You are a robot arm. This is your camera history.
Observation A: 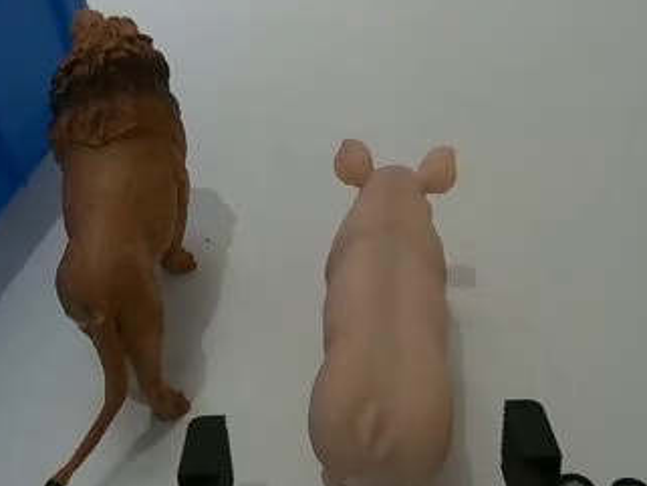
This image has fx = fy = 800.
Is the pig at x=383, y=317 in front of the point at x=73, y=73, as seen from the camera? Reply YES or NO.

YES.

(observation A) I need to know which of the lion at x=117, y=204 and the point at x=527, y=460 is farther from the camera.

The lion at x=117, y=204.

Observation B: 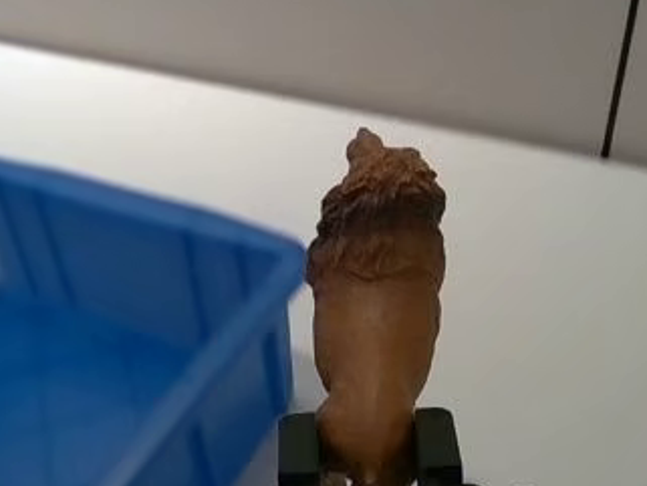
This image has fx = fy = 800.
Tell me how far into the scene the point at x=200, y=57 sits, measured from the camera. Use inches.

21 inches.

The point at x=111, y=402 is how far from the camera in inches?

13 inches.

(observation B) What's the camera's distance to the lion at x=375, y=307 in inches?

7 inches.

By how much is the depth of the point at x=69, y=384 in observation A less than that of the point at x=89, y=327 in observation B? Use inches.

6 inches.

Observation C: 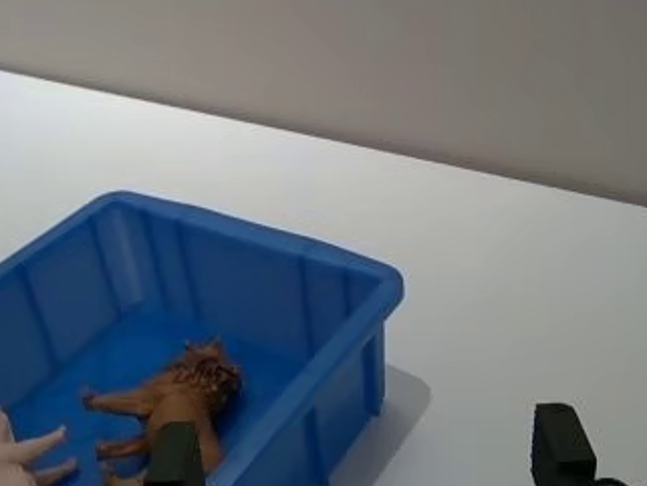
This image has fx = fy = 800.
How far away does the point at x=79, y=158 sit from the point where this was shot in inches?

24 inches.

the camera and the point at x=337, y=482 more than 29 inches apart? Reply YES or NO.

NO.

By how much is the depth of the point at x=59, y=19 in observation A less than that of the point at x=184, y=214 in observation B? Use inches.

2 inches.

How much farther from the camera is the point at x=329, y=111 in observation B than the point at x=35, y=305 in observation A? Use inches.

11 inches.

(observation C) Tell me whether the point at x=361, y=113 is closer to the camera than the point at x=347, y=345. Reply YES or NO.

NO.

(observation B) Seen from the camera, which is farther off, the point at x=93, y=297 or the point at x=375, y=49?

The point at x=375, y=49.

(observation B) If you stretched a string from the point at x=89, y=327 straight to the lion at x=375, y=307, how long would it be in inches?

9 inches.

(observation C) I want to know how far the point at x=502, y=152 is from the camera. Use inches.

22 inches.

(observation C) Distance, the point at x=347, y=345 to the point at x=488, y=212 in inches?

9 inches.

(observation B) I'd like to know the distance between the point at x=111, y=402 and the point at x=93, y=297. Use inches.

2 inches.

